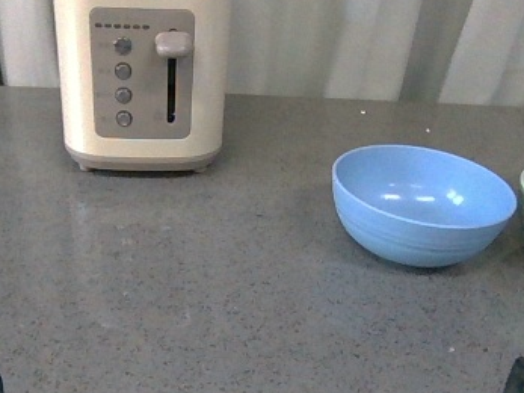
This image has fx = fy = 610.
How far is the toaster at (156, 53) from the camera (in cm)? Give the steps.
True span ≈ 14.3 cm
Opposite edges: (59, 53), (227, 53)
Span in pixels = 227 − 59 = 168 px
Distance = focal length × true span / span in pixels = 610 × 14.3 / 168 = 51.9 cm
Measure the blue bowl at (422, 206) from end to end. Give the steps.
True span ≈ 13.1 cm
Opposite edges: (335, 206), (515, 206)
Span in pixels = 515 − 335 = 180 px
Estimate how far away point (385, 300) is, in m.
0.42
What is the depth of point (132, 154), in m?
0.55
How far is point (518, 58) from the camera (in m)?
0.77
